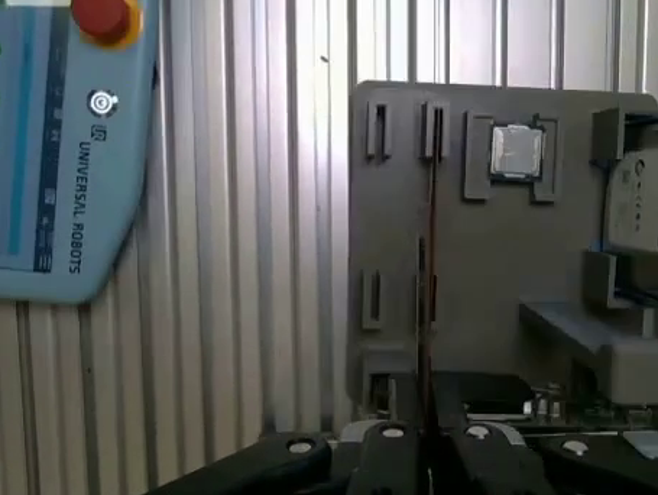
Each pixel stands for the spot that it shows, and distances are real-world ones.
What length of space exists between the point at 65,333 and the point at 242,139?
6.87 inches

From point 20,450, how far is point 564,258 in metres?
0.391

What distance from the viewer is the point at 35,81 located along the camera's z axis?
0.350m

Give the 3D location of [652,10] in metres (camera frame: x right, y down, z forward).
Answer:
(0.220, -0.161, 0.364)

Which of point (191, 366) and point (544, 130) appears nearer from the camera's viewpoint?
point (544, 130)

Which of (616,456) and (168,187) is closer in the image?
(616,456)

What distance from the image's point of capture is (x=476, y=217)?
374 millimetres

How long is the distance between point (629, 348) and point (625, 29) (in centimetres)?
23.7

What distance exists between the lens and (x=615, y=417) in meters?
0.318

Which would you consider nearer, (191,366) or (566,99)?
(566,99)

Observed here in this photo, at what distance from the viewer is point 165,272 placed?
1.280 feet

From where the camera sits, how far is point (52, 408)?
1.321 ft

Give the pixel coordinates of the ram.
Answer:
(427, 258)

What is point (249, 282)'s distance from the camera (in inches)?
15.35

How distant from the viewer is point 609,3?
0.369m

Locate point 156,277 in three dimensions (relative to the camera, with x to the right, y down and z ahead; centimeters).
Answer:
(-11.3, 2.0, 39.1)

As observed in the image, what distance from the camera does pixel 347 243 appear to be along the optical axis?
38.5 cm

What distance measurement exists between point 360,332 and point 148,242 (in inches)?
6.01
